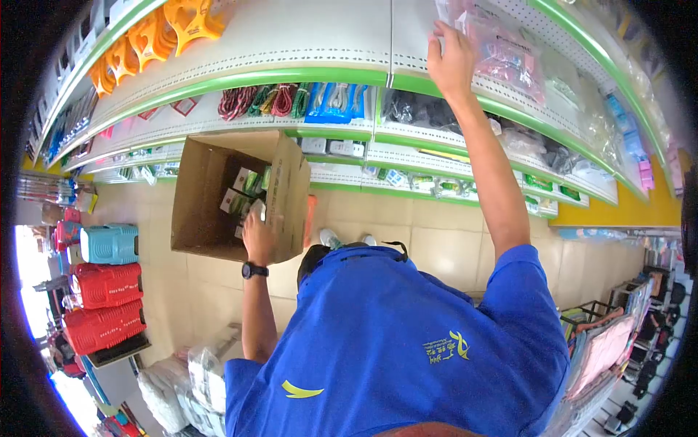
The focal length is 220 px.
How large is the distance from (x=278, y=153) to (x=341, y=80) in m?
0.293

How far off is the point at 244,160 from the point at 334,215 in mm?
869

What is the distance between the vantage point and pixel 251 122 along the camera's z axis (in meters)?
0.663

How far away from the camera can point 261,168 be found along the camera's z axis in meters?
0.965

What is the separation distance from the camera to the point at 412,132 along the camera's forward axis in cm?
68.7

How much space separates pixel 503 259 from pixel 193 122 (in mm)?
1084

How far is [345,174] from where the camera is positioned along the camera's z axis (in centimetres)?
145.9

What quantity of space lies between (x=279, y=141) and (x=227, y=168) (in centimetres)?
47.2

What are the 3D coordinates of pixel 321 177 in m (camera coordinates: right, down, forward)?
(-0.243, -0.311, 1.460)

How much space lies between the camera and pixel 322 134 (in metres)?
0.681

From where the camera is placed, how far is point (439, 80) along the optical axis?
280 mm

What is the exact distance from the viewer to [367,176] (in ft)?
4.797

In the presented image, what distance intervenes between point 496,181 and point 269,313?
51.5cm

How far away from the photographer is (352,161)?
1.026 metres

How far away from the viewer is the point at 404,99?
60.2cm

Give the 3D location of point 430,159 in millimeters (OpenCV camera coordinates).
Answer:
(361, -319, 1042)

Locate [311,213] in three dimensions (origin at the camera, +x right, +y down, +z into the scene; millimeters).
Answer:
(-340, -76, 1617)
